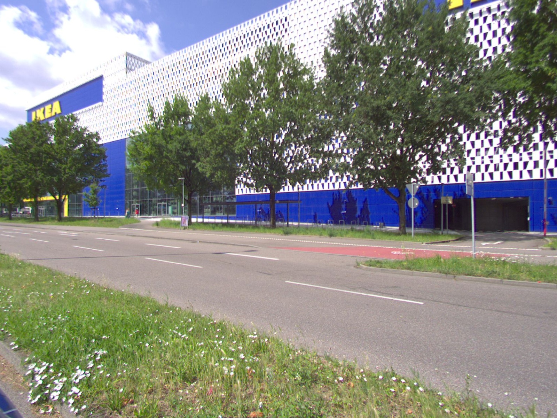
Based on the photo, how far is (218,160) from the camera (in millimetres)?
31489

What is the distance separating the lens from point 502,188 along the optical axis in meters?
33.0

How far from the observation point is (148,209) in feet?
205

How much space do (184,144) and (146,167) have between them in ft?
14.2

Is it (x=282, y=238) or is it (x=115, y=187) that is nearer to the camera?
(x=282, y=238)

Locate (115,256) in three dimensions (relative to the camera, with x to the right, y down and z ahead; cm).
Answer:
(-571, 164, 1184)

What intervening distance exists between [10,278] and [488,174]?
36893 millimetres

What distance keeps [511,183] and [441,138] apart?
10.7m

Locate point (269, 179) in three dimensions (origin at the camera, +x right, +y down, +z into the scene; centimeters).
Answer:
(-74, -238, 2875)

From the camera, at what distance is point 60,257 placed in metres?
11.2

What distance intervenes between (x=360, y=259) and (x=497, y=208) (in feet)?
112

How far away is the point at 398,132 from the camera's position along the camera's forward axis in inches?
872

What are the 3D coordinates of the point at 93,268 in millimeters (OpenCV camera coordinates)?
(-4885, 1526, 8860)

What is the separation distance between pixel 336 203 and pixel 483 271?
32.8 m

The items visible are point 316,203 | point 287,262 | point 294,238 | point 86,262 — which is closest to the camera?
point 86,262

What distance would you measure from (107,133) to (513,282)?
76445 millimetres

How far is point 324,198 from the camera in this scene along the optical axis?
42.8m

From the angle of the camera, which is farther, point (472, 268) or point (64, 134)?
point (64, 134)

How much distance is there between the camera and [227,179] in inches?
1331

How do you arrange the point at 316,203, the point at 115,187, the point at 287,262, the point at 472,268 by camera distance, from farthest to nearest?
the point at 115,187 > the point at 316,203 > the point at 287,262 > the point at 472,268

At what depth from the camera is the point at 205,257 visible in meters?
12.9

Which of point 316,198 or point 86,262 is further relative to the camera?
point 316,198

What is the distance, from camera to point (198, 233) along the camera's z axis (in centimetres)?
2831
